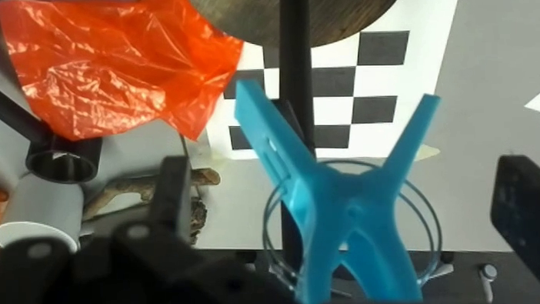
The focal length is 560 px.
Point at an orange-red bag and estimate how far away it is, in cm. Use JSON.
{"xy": [123, 64], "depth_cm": 47.2}
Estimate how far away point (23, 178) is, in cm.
62.7
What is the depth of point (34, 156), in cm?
54.9
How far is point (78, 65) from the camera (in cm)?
47.0
